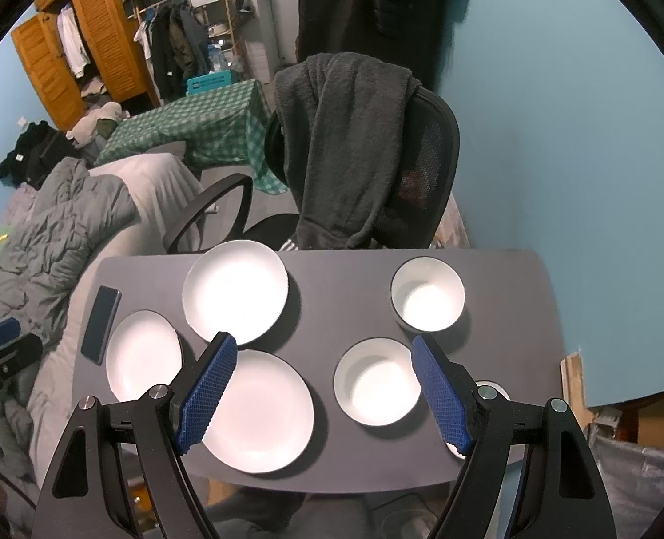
At what distance from the camera does point x=443, y=265 appear? (in millimeters) Just the number. 357
At what distance from the camera does point x=251, y=387 appear? (in millimeters) Just the number. 335
At what distance from the camera does point x=270, y=69 appear? (in millimeters) Just the number. 1830
At what distance from the camera does point x=472, y=421 appear? (in millimeters) Just the number. 64
At what distance from the camera does point x=425, y=50 appear? (in millimeters) Just the number. 650
At what distance from the camera does point x=514, y=450 appear? (in millimeters) Just the number. 278
